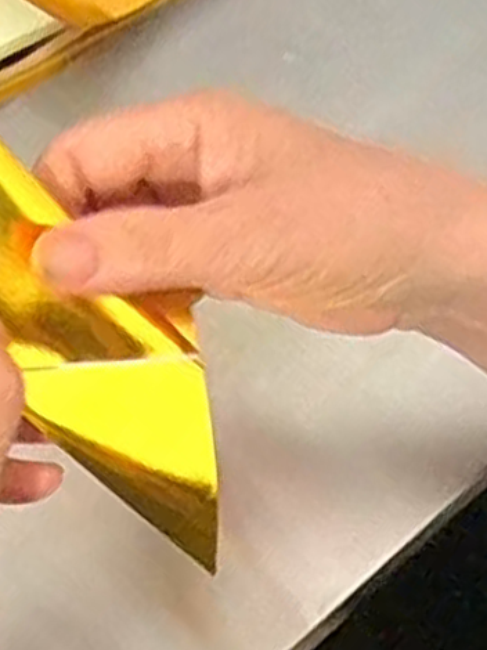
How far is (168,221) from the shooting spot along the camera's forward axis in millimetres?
259

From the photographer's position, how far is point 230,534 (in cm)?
46.5

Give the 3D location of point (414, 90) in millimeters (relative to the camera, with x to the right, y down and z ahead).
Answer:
(90, -121, 527)

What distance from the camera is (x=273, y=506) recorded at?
46.4 cm

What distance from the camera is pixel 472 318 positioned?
30.4 cm

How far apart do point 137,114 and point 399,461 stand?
0.24 metres

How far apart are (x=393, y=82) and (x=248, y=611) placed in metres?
0.28

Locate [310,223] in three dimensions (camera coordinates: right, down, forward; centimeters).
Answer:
(1.8, -2.6, 26.3)

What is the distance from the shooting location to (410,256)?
0.28 meters

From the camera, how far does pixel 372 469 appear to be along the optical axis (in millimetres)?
458

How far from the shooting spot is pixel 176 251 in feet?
0.85

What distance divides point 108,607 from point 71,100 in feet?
0.94

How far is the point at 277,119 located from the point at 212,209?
41 millimetres

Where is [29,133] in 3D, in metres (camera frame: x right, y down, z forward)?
(-0.122, -0.108, 0.571)

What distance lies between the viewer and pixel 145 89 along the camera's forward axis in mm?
560

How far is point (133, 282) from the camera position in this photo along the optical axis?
257 millimetres
